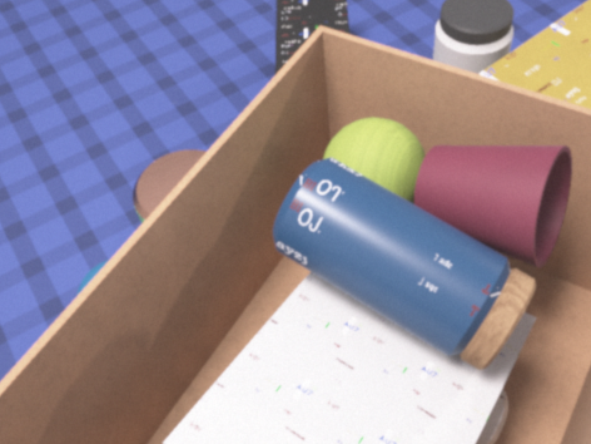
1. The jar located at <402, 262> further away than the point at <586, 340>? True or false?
false
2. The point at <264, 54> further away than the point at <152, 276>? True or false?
true
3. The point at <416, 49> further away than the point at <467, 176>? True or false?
true
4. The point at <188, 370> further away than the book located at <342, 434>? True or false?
true
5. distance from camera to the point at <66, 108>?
Along the camera's viewing axis, the point at <66, 108> is 70.8 cm out.
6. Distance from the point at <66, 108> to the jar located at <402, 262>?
The distance from the jar located at <402, 262> to the point at <66, 108> is 48.2 cm.
